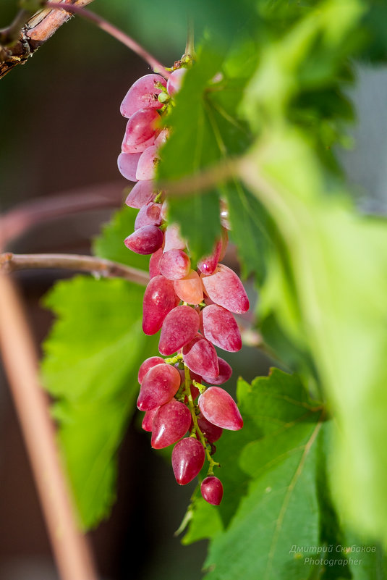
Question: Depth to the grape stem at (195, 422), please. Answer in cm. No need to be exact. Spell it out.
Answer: Thirty-six centimetres.

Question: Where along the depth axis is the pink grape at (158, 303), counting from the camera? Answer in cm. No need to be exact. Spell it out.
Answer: Thirty-five centimetres.

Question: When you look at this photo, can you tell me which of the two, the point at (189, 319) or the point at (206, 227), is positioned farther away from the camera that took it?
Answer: The point at (189, 319).

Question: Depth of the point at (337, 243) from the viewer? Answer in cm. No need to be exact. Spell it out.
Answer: Twenty-five centimetres.

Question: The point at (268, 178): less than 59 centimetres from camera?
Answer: Yes.

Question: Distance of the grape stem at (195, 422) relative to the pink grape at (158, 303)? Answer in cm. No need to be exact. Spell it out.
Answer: Six centimetres.

